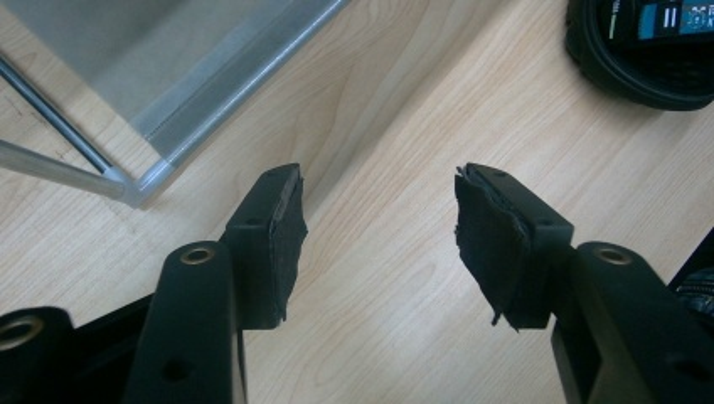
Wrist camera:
> Pixel (68, 61) further away than pixel (261, 206)? (Y/N)
Y
> Pixel (251, 239) further away than pixel (226, 160)? (Y/N)
N
> How far off is pixel (221, 63) from whoever took this picture?
Depth: 248 millimeters.
> please estimate depth for pixel (410, 318)
I'd say 234 millimeters.
> How far is pixel (410, 318) located from pixel (221, 63)?
Roughly 212 millimeters.
> Range to pixel (420, 184)?
Around 246 millimeters.
